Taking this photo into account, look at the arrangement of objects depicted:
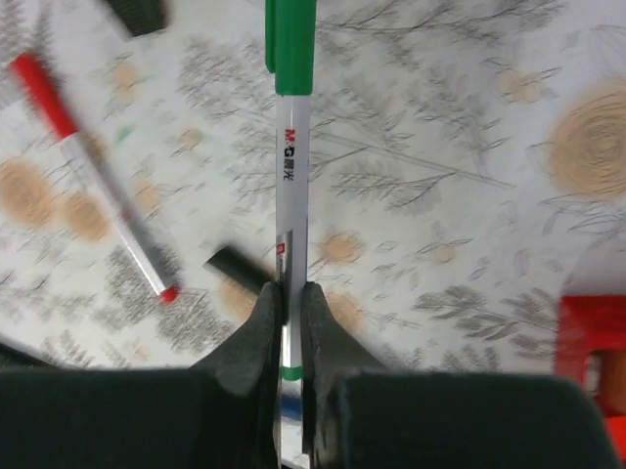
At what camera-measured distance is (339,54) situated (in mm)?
178

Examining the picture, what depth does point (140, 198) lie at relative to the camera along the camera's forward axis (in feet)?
0.723

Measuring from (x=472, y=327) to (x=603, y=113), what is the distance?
0.351 feet

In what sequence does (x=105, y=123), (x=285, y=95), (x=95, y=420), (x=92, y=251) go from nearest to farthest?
1. (x=95, y=420)
2. (x=285, y=95)
3. (x=105, y=123)
4. (x=92, y=251)

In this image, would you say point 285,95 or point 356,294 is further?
point 356,294

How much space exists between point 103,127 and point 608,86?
0.733 ft

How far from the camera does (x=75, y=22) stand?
0.637ft

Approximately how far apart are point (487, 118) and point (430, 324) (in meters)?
0.101

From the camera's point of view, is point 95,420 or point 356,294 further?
point 356,294

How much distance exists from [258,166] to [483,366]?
0.495 ft

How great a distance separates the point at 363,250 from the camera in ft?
0.677

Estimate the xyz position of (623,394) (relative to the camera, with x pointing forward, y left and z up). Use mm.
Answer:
(177, -128, -66)

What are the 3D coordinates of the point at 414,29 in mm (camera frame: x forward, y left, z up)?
(170, -40, 81)

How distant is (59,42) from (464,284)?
0.227 meters

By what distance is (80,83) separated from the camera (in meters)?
0.204

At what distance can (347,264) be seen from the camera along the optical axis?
21.0 centimetres

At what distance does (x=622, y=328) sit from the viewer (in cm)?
16.7

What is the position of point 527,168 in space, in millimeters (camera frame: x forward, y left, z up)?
(180, -89, 28)

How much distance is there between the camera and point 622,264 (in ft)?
0.609

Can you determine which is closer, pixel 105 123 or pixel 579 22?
pixel 579 22

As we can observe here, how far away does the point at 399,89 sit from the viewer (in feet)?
0.585

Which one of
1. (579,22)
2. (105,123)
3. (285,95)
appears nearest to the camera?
(285,95)

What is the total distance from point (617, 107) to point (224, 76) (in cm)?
16.0
